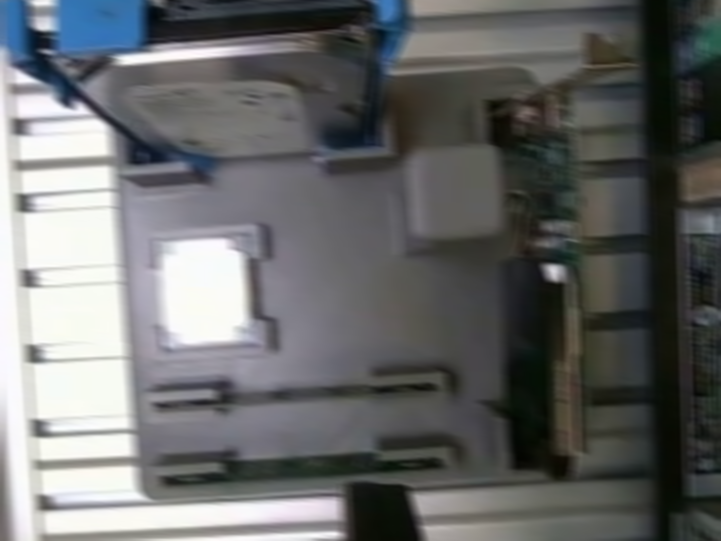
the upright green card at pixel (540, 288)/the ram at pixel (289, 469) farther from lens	The ram.
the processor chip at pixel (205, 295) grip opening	1.7 inches.
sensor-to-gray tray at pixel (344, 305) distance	13.9 inches.
